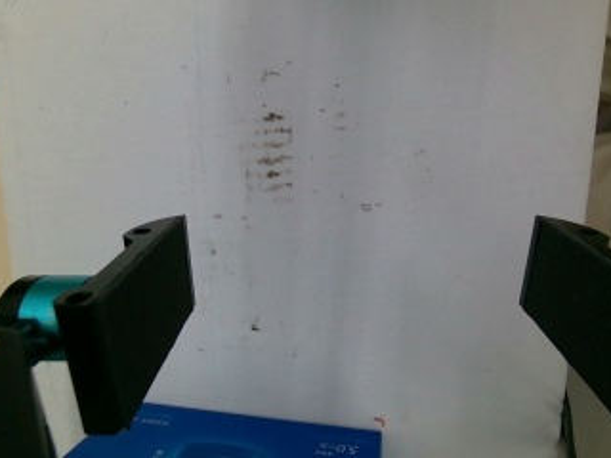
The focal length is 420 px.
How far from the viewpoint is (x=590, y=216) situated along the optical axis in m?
0.40

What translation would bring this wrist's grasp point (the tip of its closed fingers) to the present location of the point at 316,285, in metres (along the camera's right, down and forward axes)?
(-0.005, 0.040, 0.236)

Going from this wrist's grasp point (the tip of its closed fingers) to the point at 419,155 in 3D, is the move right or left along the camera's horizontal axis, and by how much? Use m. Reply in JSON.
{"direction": "right", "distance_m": 0.074}

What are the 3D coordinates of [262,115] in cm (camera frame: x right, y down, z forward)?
(-3.4, -9.1, 33.5)

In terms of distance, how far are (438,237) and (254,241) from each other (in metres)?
0.15

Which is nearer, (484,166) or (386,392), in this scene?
(484,166)

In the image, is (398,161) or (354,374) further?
(354,374)

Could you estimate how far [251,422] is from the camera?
0.37m

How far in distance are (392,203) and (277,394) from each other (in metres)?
0.20

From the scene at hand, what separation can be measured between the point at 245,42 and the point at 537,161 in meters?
0.24

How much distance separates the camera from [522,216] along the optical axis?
0.31 metres

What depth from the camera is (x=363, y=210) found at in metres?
0.33

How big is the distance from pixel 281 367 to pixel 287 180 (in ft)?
0.54

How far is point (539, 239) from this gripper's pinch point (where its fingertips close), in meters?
0.05

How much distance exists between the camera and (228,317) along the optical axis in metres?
0.37

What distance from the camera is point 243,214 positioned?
0.35 meters

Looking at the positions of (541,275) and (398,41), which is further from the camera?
(398,41)

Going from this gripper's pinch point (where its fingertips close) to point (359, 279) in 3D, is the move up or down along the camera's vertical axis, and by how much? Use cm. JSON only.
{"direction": "down", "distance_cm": 3.4}

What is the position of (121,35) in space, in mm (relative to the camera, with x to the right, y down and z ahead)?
(-152, -161, 347)

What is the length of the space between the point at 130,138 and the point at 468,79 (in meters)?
0.28

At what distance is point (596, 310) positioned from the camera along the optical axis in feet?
0.26

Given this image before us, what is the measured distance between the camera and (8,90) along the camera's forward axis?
0.38 meters

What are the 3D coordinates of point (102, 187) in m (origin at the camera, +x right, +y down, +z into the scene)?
(-0.180, -0.037, 0.374)

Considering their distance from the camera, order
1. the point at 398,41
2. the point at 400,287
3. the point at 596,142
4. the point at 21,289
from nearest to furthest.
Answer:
the point at 21,289 → the point at 398,41 → the point at 400,287 → the point at 596,142

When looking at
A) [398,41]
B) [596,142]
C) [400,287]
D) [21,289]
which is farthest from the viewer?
[596,142]

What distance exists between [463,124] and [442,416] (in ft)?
0.79

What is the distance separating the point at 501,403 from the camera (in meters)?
0.33
